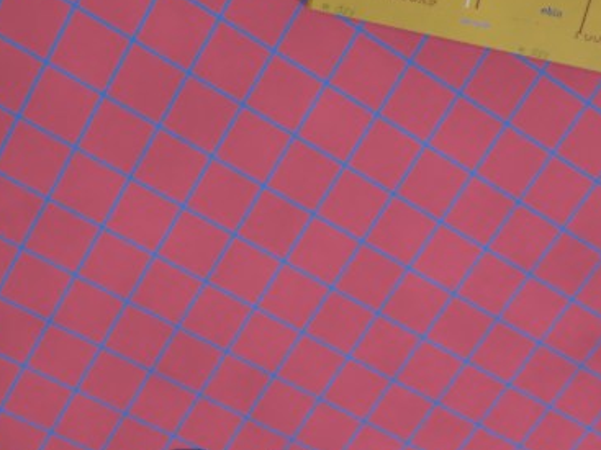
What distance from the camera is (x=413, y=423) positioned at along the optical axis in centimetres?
41.3

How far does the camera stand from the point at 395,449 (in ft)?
1.369

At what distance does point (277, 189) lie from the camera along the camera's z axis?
1.209 ft

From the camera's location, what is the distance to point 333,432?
41.1cm

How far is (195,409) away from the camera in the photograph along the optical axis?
0.400 m

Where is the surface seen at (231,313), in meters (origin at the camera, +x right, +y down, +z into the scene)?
(-0.034, 0.044, 0.385)

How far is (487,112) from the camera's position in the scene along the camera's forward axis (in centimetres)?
36.7

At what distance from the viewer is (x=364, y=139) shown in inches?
14.38

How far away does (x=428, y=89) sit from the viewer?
36.1 cm

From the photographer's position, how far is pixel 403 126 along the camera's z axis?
365mm
